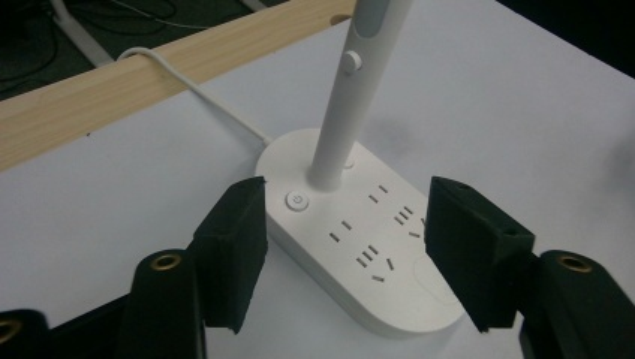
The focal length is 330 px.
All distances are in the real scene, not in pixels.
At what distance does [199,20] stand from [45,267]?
5.003 feet

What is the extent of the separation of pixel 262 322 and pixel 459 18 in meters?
0.481

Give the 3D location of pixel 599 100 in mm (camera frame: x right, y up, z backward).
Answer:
(364, 100, -412)

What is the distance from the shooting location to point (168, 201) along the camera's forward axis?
242 millimetres

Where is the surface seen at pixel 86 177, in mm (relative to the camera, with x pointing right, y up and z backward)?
(-173, 1, -241)

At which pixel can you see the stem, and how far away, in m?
(352,90), 0.157 m

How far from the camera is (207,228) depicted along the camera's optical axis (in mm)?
72

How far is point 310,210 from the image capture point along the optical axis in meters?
0.224

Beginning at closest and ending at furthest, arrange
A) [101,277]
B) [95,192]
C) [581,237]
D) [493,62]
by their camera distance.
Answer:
[101,277]
[95,192]
[581,237]
[493,62]

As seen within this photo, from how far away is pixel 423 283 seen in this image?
21.0 centimetres

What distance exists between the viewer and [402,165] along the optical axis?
11.77 inches

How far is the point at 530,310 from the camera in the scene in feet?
0.223

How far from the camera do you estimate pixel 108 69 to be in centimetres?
33.1

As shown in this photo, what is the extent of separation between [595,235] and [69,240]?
1.401ft

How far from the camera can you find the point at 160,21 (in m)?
1.412

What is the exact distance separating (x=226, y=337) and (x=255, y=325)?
0.018 m

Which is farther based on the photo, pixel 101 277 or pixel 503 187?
pixel 503 187

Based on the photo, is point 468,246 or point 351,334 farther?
point 351,334
